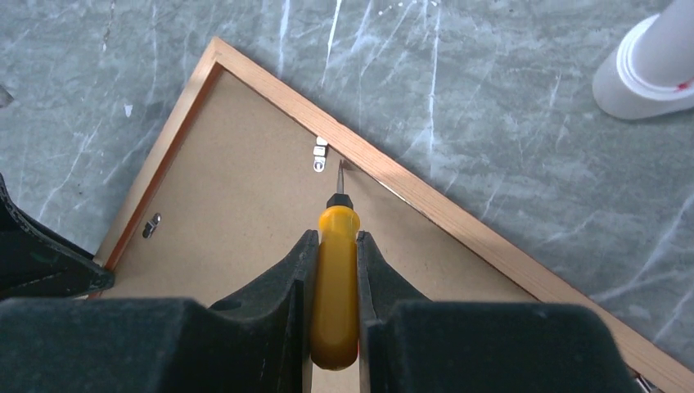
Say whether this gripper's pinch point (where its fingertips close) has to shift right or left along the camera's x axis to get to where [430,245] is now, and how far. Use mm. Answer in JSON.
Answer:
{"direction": "right", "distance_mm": 49}

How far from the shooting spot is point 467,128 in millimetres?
203

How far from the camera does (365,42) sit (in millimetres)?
227

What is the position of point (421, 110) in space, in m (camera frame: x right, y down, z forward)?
(0.041, -0.050, 0.213)

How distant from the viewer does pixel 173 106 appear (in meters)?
0.285

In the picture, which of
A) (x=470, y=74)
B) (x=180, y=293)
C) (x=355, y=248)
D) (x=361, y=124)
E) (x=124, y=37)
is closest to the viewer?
(x=355, y=248)

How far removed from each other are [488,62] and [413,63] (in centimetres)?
4.3

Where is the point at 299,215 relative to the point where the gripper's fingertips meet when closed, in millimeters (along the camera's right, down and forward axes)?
(-29, -5, 81)

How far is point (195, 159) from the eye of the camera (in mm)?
262

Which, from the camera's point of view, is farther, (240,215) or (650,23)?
(240,215)

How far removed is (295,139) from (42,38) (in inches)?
12.52

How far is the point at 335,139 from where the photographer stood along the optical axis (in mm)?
211

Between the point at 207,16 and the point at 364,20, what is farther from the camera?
the point at 207,16

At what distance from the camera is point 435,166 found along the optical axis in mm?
209

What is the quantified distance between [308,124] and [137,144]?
175 mm

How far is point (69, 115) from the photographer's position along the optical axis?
13.05 inches

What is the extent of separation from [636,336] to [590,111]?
0.109 m

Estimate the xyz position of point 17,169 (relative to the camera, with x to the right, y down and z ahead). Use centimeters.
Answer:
(-34.2, -2.6, 35.8)

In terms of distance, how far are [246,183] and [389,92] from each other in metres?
0.114

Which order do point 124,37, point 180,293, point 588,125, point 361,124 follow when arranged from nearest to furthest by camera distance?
1. point 588,125
2. point 361,124
3. point 180,293
4. point 124,37

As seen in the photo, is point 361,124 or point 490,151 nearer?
point 490,151

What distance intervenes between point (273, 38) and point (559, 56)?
18.3 centimetres

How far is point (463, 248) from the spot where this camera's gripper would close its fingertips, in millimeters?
80

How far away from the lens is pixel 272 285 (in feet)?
0.287

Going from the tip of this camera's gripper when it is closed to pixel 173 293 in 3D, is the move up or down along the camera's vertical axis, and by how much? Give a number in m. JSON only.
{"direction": "down", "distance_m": 0.055}

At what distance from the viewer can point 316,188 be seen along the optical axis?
0.743 ft

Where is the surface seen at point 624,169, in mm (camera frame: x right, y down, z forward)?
(135, -13, 176)
